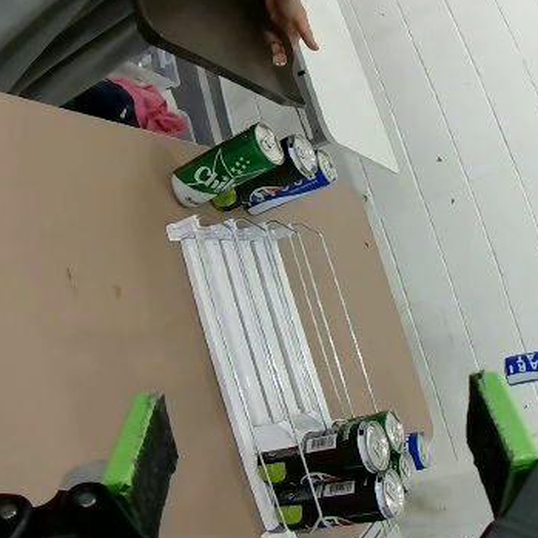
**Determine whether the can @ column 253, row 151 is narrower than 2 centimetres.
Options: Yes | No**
No

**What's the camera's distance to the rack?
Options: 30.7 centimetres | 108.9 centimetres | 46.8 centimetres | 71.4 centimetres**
71.4 centimetres

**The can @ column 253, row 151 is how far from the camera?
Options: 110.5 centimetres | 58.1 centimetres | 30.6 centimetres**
58.1 centimetres

